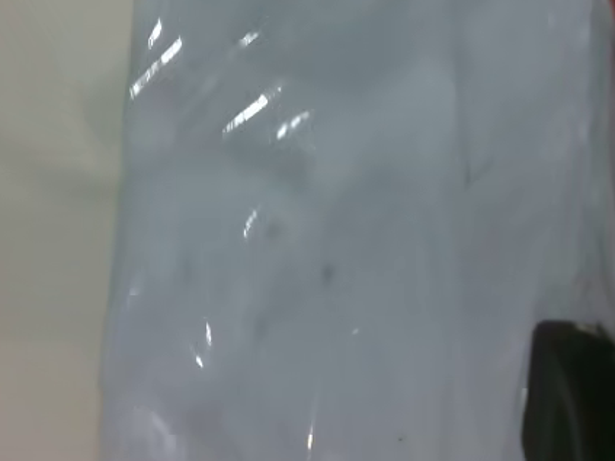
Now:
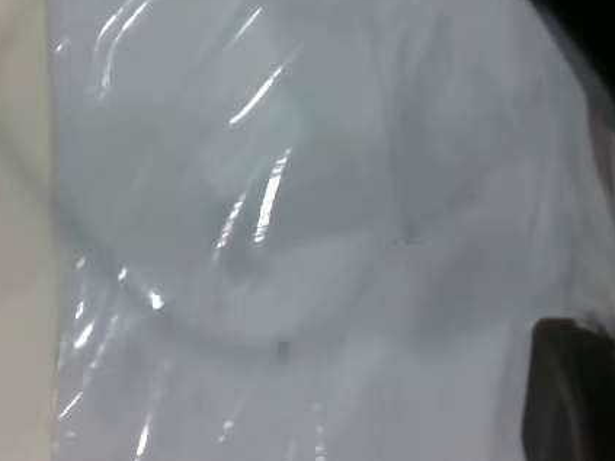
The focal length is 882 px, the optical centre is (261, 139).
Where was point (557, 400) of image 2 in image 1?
on the gripper
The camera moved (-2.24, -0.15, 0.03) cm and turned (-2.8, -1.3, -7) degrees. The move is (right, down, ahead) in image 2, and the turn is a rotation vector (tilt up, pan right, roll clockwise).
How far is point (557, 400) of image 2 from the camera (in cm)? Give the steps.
Match in image 1: it moves with the camera, so can't triangulate
Depth ≈ 11.1 cm
